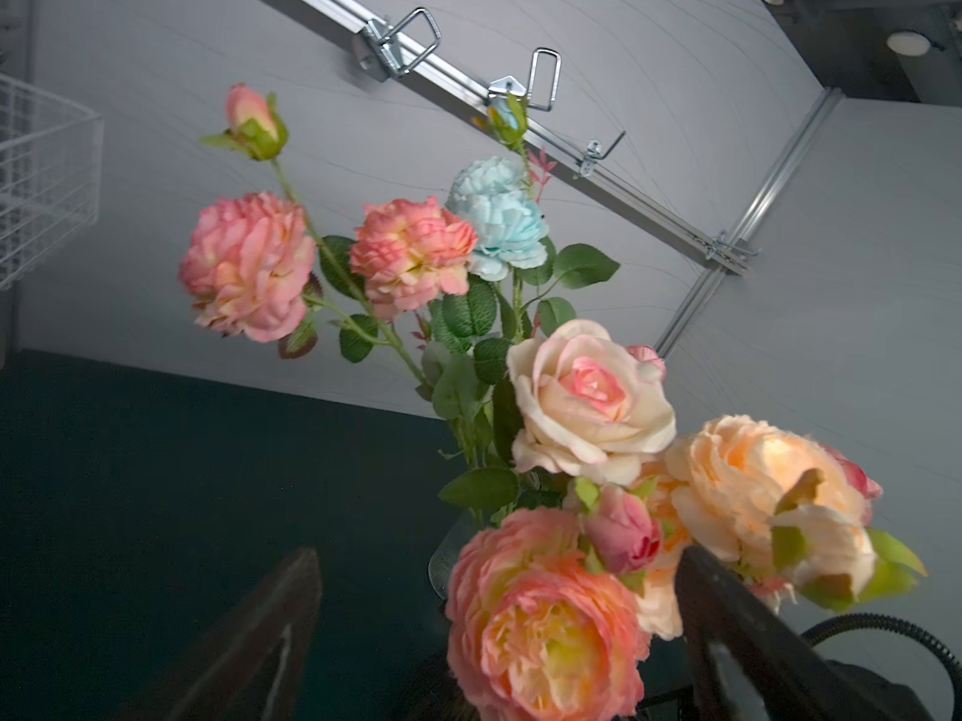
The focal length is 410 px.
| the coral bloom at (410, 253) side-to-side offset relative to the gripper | Left: 0.047 metres. |
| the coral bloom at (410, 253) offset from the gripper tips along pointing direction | 0.159 metres. |
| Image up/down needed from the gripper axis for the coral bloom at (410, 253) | Up. |
